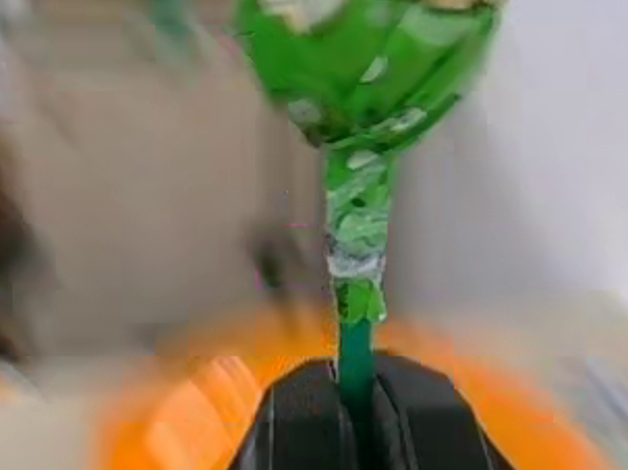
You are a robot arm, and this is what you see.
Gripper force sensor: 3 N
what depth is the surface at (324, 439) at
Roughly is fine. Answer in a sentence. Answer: Its depth is about 7 centimetres.
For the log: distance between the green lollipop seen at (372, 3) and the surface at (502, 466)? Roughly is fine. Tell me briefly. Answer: Roughly 5 centimetres in a straight line.
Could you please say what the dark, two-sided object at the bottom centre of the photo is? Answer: It appears to be the gripper, with its two black fingers.
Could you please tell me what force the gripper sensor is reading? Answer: The gripper force sensor is reading 3 N.
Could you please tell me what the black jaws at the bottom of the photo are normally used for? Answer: Gripping and holding objects.
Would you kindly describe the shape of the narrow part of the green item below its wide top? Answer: It is long, thin and straight, like a stick.
